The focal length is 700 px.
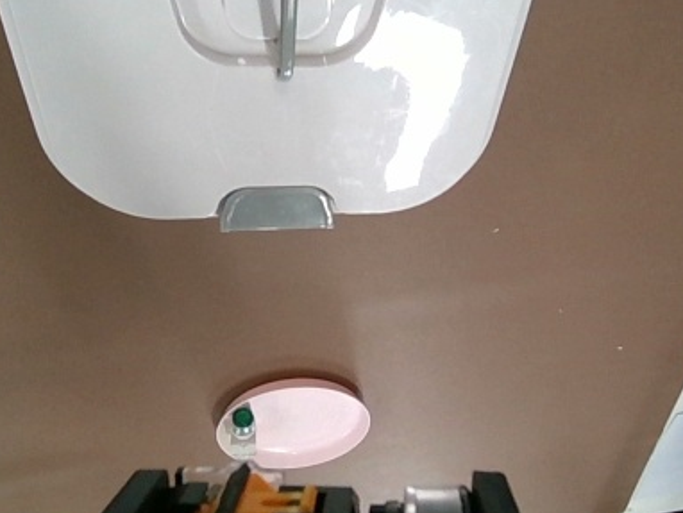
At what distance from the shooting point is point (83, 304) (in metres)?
0.640

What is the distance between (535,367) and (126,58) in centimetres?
64.1

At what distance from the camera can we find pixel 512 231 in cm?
64.4

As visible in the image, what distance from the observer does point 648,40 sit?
0.513 meters

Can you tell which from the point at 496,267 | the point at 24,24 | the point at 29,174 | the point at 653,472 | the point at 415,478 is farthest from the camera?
the point at 653,472

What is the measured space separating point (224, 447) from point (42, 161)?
42.1 cm

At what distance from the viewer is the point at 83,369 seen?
27.94 inches

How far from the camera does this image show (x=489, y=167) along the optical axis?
23.00 inches

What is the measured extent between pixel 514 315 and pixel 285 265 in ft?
0.864

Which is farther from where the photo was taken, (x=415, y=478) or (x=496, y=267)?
(x=415, y=478)

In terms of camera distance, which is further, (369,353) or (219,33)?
(369,353)

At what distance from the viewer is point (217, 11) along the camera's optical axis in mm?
307

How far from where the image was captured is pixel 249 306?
2.205 ft

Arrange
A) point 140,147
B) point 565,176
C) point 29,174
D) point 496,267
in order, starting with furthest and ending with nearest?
point 496,267 → point 565,176 → point 29,174 → point 140,147

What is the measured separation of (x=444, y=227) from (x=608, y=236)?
0.172 meters

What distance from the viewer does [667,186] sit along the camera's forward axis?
24.67 inches

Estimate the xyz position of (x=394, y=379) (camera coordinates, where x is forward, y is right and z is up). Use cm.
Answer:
(79.4, 6.1, -14.2)

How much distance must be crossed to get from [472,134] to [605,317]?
1.537 ft

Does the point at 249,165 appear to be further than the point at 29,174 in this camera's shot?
No

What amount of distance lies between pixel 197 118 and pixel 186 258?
0.291 m

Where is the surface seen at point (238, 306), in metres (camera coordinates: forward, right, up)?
(0.670, -0.099, -0.048)

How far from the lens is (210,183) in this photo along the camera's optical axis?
37.0 cm

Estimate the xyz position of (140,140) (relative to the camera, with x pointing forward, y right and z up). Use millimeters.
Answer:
(345, -99, 57)
